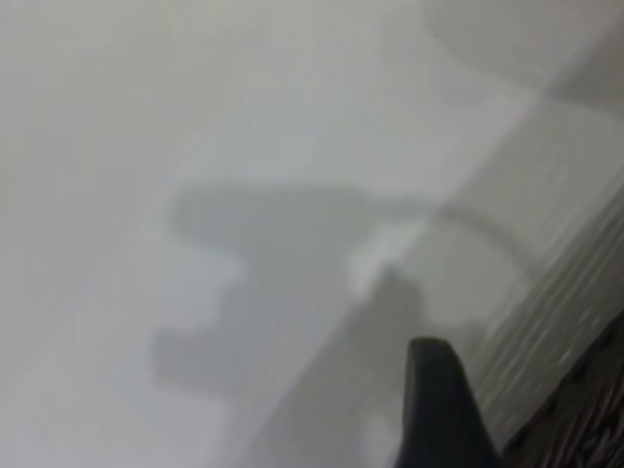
Q1. What distance separates the surface at (40, 410) from the camera? Measure in centimeters. Roughly is fine.
A1. roughly 32 centimeters

Q2. Tell me the distance between the camera and the surface at (254, 366). Measure in centimeters. Roughly is fine.
A2. roughly 32 centimeters

Q3. How far are the surface at (43, 362) and the surface at (254, 366) from each other? Measure in centimeters. Roughly is fine.
A3. roughly 10 centimeters

